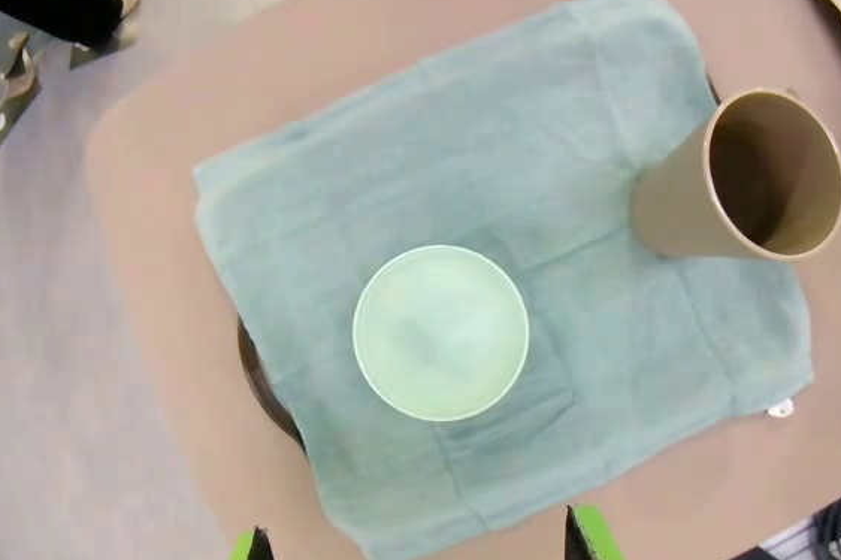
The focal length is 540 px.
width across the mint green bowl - 11.6 centimeters.
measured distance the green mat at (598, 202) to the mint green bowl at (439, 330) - 15.0 centimeters.
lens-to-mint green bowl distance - 39.3 centimeters.
